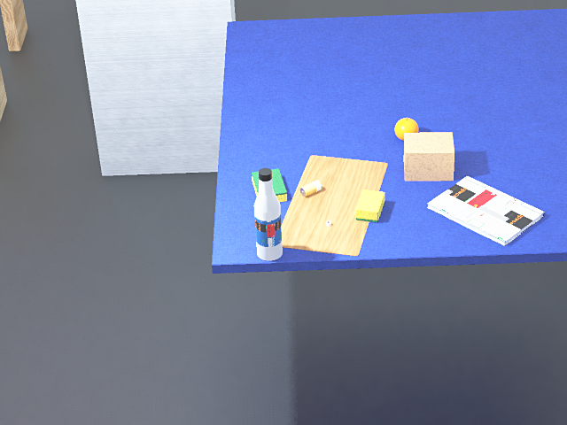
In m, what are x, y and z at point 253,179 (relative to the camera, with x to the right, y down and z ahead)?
(-0.075, -0.083, 3.173)

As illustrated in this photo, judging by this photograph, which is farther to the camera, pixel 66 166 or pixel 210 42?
pixel 66 166

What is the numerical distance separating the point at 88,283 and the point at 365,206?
4.393 ft

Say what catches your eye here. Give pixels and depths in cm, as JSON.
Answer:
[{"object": "battery", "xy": [310, 189], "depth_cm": 313.9}, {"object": "sponge", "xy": [369, 205], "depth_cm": 304.9}]

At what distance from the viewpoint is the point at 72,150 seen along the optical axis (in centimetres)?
471.5

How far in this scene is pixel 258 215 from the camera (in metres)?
2.879

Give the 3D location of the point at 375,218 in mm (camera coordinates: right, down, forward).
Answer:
(221, 14, 3042)

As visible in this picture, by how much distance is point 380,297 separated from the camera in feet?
12.989

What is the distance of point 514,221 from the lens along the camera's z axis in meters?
3.011

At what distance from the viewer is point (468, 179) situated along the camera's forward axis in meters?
3.162

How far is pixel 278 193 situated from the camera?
3.118 metres

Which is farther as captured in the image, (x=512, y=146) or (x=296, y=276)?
(x=296, y=276)

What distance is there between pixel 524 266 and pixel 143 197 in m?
1.349

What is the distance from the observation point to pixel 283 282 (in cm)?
403.9

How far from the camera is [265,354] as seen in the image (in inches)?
148.21

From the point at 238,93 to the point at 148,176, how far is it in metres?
1.067

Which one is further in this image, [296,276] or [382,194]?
[296,276]

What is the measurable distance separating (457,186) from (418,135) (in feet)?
0.554
